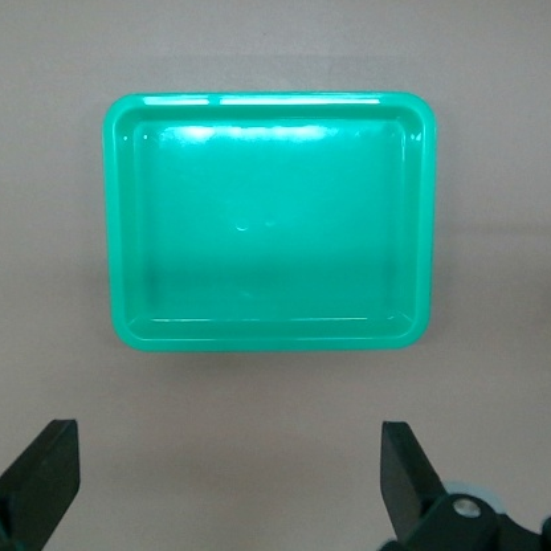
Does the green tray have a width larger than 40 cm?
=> No
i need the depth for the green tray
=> About 54.9 cm
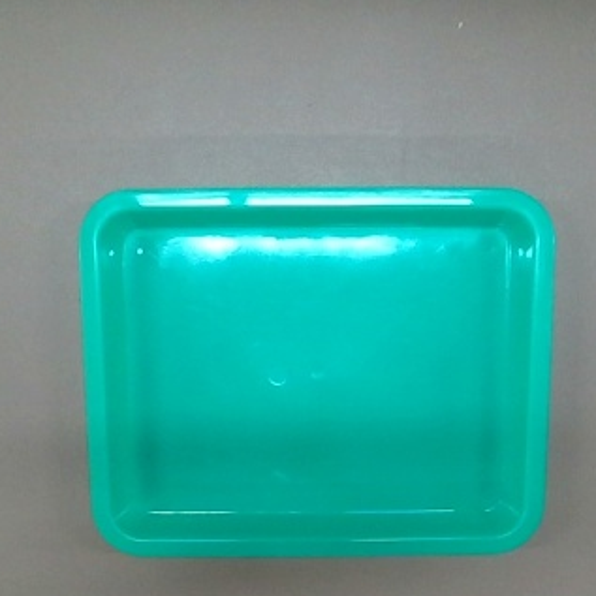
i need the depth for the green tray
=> About 54.7 cm
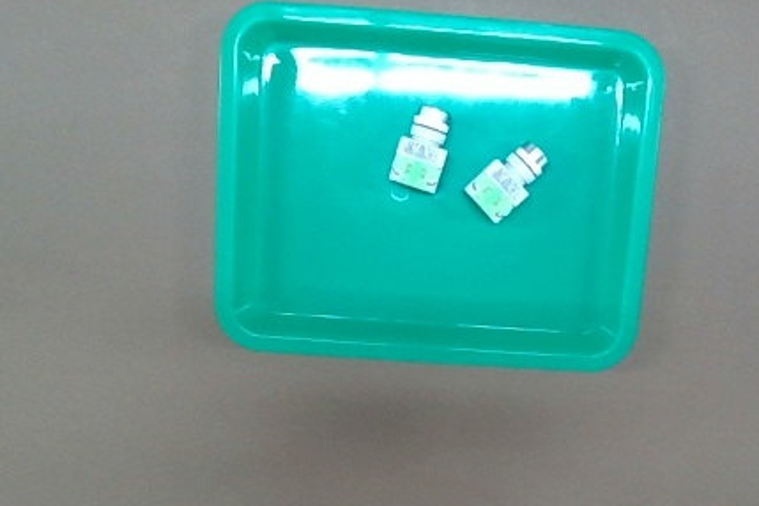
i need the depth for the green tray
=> About 55.7 cm
